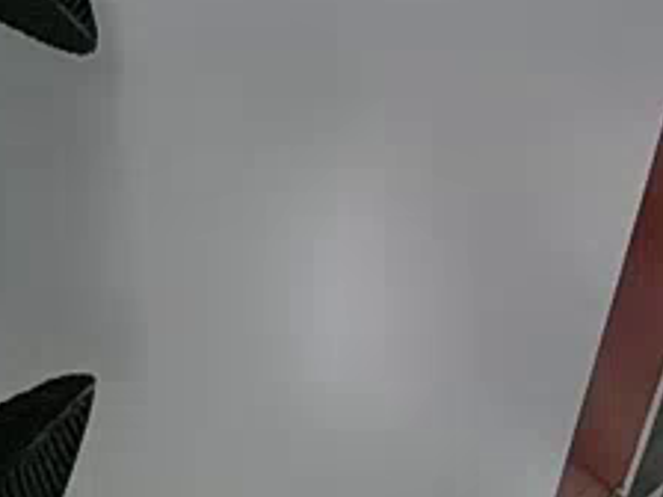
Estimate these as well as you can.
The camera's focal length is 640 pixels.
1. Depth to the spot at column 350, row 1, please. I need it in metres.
0.251
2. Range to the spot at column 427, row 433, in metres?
0.423
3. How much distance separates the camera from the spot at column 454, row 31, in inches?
11.4
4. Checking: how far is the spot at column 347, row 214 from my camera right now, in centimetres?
30.0
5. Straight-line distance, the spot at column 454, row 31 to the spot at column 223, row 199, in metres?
0.133
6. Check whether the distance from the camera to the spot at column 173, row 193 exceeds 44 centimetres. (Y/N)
N.
